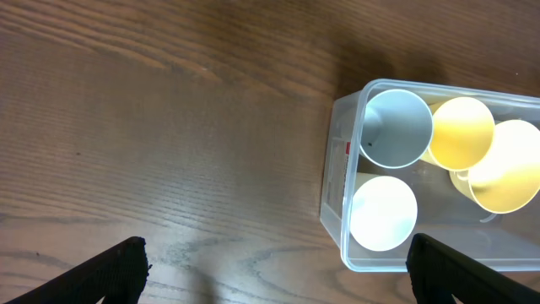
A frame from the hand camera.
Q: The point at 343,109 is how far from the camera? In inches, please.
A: The point at 343,109 appears at a camera distance of 12.1 in.
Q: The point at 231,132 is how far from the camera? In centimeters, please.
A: The estimated depth of the point at 231,132 from the camera is 32.6 cm.
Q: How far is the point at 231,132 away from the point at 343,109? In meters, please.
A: Measured point to point, the point at 231,132 and the point at 343,109 are 0.132 m apart.
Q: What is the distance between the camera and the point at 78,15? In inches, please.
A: Measured from the camera, the point at 78,15 is 11.2 in away.
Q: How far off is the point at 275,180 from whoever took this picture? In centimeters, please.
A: Seen from the camera, the point at 275,180 lies at a depth of 34.2 cm.
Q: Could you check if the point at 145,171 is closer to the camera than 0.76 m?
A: Yes.
